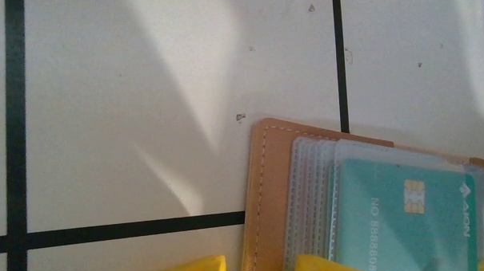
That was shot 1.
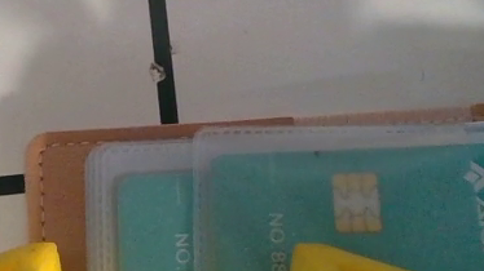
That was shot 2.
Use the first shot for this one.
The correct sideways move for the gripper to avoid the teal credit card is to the left.
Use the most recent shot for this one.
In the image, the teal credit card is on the left.
